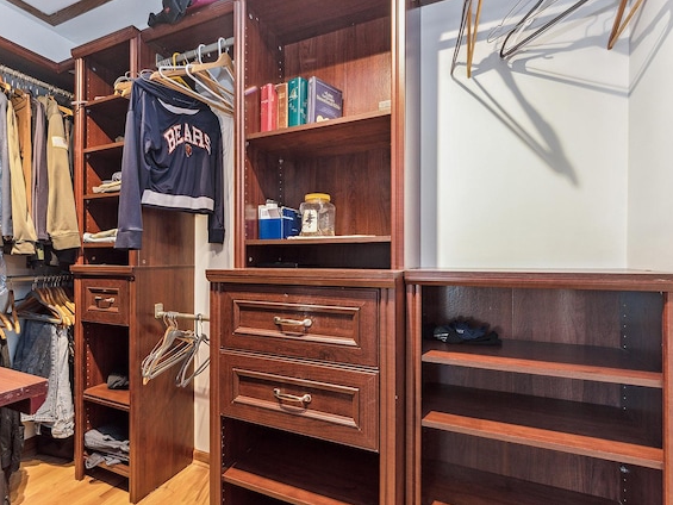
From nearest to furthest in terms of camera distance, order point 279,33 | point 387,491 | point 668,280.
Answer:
point 668,280 → point 387,491 → point 279,33

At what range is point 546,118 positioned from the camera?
4.25ft

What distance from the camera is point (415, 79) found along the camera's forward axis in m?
1.33

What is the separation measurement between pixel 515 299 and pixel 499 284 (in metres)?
0.37

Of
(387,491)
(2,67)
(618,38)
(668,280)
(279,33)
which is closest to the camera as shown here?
(668,280)

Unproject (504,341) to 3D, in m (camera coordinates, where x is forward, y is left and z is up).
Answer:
(1.24, -0.55, -0.29)

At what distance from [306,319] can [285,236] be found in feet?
1.35

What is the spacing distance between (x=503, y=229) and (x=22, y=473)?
2.57 m

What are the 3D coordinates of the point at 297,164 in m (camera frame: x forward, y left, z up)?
(1.58, 0.17, 0.38)

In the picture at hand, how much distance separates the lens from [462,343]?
116cm

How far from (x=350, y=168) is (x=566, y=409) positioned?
3.60 ft

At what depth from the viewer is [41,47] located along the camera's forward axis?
6.97 feet

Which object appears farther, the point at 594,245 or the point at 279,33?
the point at 279,33

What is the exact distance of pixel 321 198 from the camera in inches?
53.6

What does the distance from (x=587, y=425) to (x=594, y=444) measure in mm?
121

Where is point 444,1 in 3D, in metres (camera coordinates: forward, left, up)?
(1.44, -0.42, 0.97)

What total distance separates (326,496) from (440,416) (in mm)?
450

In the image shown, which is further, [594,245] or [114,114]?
[114,114]

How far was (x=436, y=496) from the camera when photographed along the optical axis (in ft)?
3.80

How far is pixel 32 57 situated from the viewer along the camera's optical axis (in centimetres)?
187

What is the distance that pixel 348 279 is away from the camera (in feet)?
3.38

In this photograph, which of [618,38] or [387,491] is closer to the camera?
[387,491]

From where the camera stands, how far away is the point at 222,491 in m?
1.23
